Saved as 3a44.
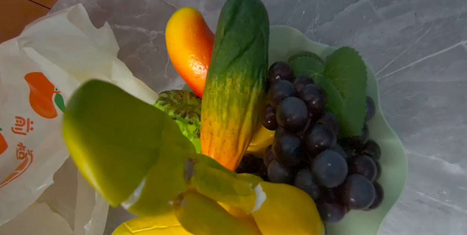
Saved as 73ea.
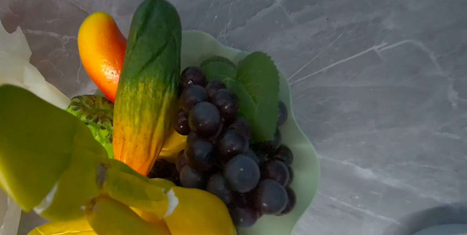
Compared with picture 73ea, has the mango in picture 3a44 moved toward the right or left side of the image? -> Right
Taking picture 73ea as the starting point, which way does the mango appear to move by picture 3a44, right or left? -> Right
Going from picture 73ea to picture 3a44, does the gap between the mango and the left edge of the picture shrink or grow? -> Grow
